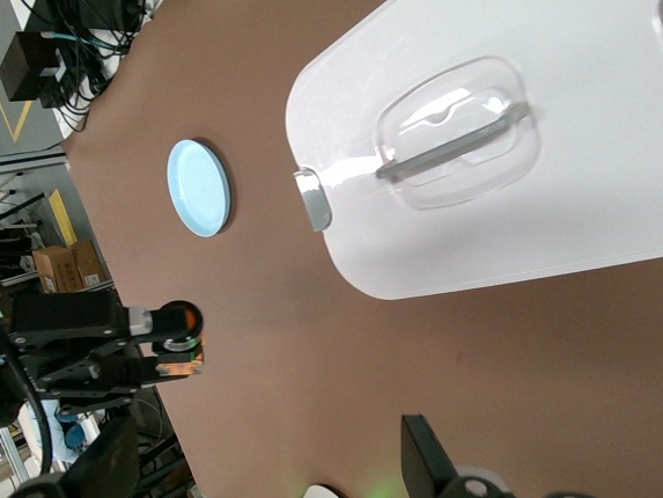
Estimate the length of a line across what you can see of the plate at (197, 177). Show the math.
Actual span ~ 18.2 cm
Edges: (183, 140), (214, 234)
Apparent span = sqrt((214 - 183)**2 + (234 - 140)**2) = 99 px
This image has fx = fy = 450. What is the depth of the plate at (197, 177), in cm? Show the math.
Depth = focal length * actual span / apparent span = 450 * 18.2 / 99 = 82.7 cm
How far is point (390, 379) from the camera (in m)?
0.669
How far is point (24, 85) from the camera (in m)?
1.064
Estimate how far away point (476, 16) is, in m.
0.303
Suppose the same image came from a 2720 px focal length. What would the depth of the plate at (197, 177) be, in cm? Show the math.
Depth = focal length * actual span / apparent span = 2720 * 18.2 / 99 = 500.0 cm
